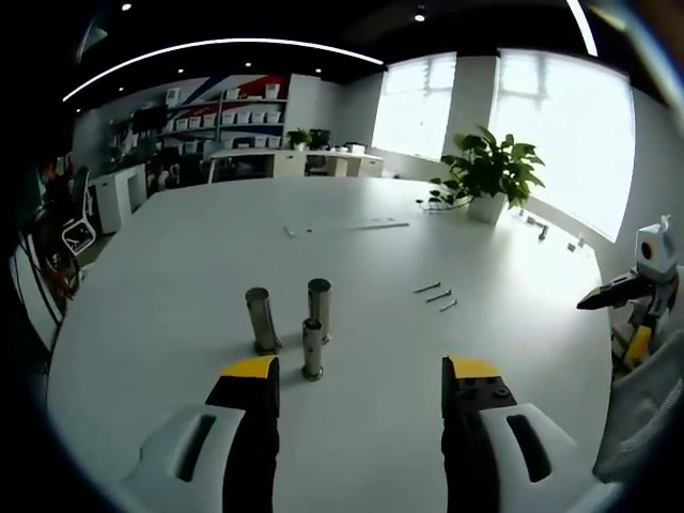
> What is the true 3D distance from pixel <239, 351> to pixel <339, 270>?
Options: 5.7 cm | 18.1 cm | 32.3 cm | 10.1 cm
18.1 cm
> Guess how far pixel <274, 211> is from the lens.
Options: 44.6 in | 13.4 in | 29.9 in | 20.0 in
20.0 in
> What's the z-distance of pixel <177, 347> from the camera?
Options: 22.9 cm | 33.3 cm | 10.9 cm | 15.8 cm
15.8 cm
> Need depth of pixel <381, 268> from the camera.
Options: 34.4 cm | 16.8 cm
34.4 cm
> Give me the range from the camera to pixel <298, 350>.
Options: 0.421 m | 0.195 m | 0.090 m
0.195 m
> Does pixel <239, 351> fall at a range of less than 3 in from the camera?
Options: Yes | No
No
